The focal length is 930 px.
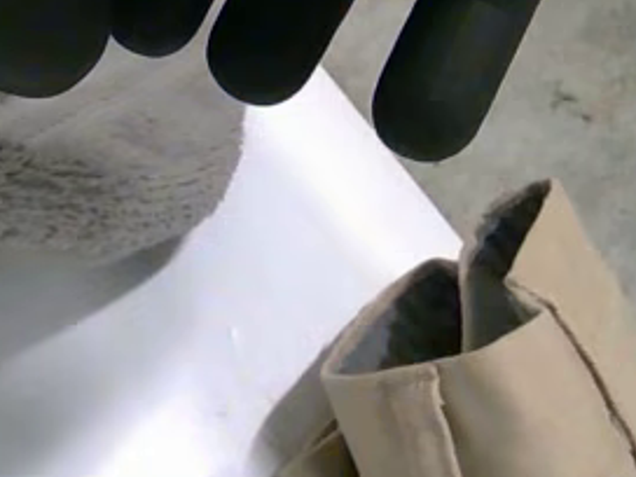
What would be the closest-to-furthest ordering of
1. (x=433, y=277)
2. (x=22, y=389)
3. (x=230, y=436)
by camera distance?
(x=22, y=389) < (x=230, y=436) < (x=433, y=277)

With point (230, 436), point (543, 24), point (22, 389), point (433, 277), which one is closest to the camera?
point (22, 389)

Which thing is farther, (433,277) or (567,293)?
(433,277)

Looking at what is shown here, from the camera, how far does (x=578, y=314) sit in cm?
28.2

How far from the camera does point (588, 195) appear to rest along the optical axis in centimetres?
63.1

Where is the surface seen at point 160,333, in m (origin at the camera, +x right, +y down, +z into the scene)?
(-0.044, 0.026, 0.259)

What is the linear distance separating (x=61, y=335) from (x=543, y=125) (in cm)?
46.3

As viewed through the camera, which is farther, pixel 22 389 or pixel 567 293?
pixel 567 293

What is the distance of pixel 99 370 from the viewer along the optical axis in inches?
8.86

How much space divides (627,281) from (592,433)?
44.1 centimetres

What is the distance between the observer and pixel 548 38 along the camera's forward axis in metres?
0.610

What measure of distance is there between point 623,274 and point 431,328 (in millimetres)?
296

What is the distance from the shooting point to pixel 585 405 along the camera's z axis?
0.736ft

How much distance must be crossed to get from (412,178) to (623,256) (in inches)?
5.45

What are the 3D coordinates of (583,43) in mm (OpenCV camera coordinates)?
(164, -124, 607)

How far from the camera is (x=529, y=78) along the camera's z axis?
0.619m

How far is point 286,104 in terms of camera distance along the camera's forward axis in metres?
0.507

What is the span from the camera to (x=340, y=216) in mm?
454

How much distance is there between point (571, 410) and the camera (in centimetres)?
21.8

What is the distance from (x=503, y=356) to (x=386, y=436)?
3.2 cm

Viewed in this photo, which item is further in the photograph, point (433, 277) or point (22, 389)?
point (433, 277)

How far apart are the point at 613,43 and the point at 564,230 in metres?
0.331

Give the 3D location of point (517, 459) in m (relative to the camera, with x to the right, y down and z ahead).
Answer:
(0.040, 0.046, 0.210)
